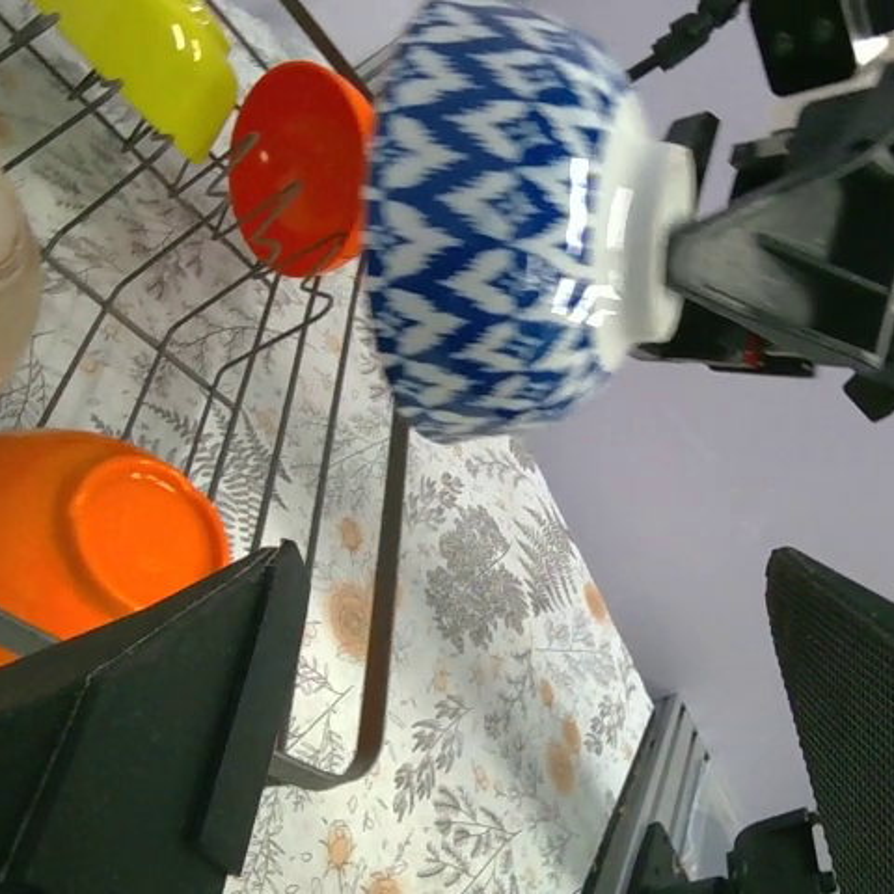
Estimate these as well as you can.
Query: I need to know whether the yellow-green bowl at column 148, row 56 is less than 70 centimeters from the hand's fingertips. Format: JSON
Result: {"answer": true}
